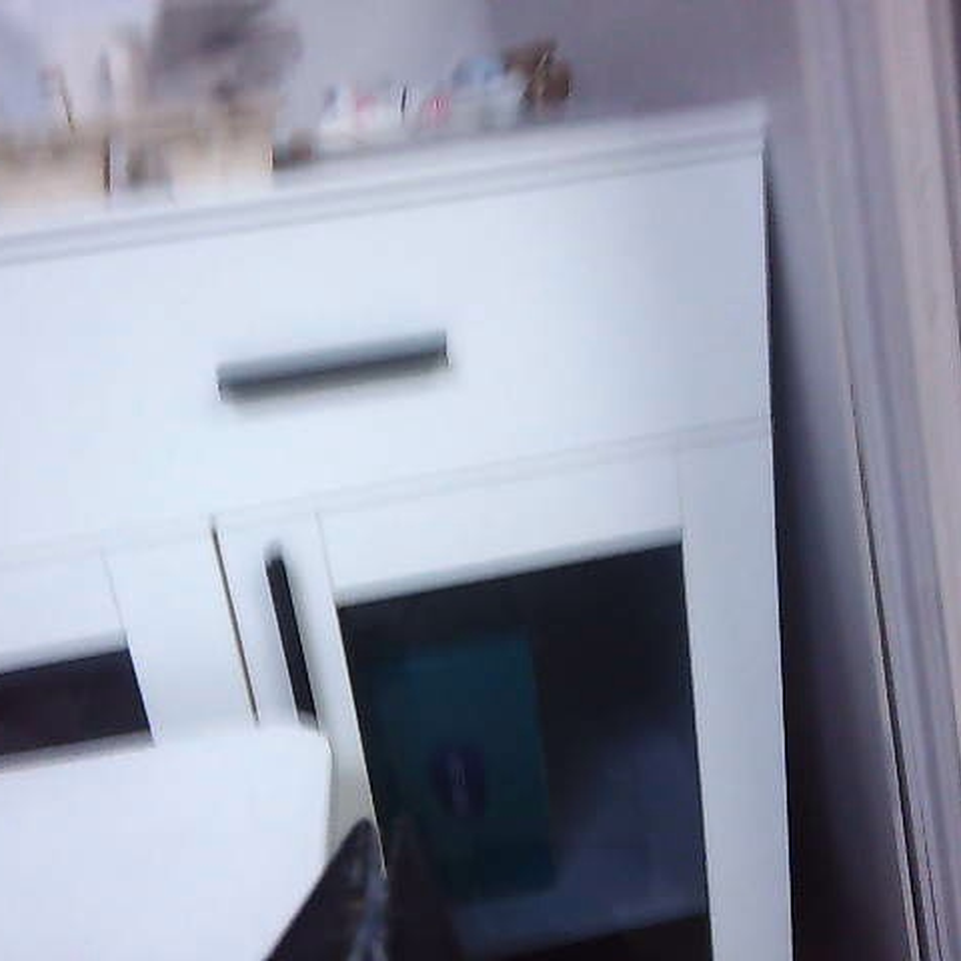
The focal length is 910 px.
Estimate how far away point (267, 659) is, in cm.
64.7
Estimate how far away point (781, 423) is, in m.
0.653
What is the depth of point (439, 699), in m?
0.702
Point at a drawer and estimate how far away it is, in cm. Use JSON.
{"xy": [33, 401], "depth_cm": 57.2}
